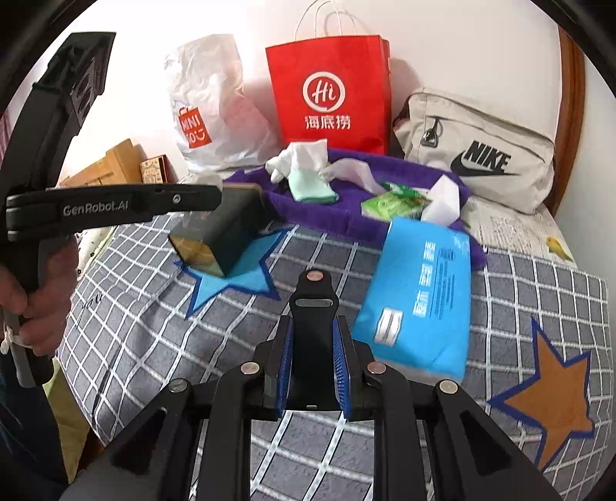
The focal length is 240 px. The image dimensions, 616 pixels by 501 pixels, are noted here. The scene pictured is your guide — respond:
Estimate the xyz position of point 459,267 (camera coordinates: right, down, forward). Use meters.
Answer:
(0.127, 0.004, 0.177)

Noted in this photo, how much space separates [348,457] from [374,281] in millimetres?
144

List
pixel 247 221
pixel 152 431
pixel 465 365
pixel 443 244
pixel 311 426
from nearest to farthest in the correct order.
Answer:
pixel 152 431, pixel 465 365, pixel 311 426, pixel 443 244, pixel 247 221

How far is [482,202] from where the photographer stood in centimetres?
34.0

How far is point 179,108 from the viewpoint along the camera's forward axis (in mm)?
376

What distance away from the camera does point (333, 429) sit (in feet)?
0.499

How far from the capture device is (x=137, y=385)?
0.174 m

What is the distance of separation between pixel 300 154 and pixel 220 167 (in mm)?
254

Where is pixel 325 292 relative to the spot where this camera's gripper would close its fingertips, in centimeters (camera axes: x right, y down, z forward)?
(0.6, -1.9, 0.7)

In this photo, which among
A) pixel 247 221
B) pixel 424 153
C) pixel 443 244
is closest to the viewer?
pixel 443 244

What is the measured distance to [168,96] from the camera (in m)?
0.355

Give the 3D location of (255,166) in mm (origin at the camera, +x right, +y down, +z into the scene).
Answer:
(-131, -219, 500)

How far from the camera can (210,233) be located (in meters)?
0.243

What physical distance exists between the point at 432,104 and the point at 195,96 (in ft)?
1.527

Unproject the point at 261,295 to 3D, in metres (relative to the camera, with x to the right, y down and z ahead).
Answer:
(-0.056, 0.036, 0.253)

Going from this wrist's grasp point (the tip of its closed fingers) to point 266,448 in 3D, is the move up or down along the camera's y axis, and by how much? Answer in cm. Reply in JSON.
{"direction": "down", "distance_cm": 11.3}

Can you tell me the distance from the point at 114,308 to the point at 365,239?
1.193 ft

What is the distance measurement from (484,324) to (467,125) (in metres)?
0.340

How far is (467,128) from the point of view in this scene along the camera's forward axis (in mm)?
304

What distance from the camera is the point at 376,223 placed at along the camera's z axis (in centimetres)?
26.3

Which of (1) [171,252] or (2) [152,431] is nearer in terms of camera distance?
(2) [152,431]

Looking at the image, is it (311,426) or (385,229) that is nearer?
(311,426)

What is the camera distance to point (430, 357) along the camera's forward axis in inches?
5.21

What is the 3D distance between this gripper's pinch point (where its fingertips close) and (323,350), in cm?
2.0

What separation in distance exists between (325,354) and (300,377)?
0.054 ft

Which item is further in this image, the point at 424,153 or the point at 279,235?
the point at 424,153

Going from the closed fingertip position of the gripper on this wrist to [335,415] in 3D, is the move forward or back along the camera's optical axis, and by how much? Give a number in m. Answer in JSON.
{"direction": "forward", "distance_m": 0.030}
